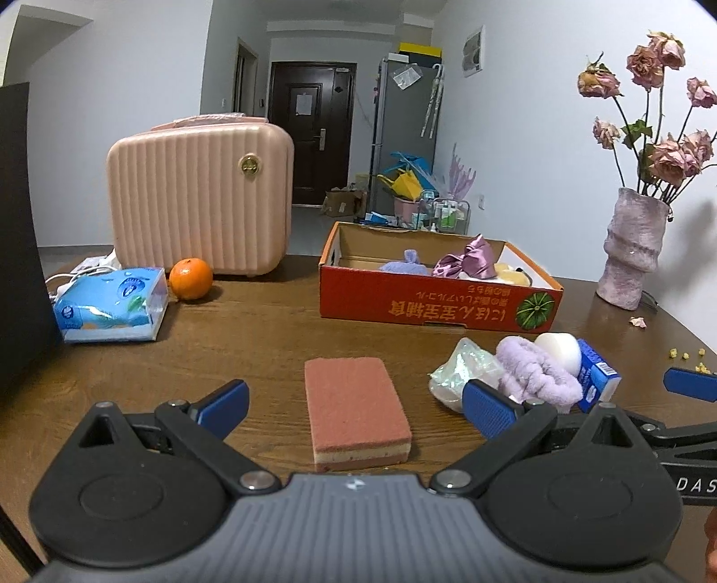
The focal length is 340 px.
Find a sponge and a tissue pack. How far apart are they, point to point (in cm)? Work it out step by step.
Sponge: at (354, 415), depth ≈ 23.6 cm
Tissue pack: at (112, 305), depth ≈ 30.6 cm
Offset in the image plane ≈ 28.5 cm
Depth offset = 30.6 - 23.6 = 7.0 cm
Straight-line distance = √(offset in the image plane² + depth offset²) = √(28.5² + 7.0²) = 29.3 cm
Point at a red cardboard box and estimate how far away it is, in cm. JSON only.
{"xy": [430, 310], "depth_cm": 41.1}
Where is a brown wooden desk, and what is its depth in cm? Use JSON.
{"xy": [251, 341], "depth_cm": 36.1}
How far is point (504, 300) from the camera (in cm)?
40.0
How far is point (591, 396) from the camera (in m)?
0.267
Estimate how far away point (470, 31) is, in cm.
171.9
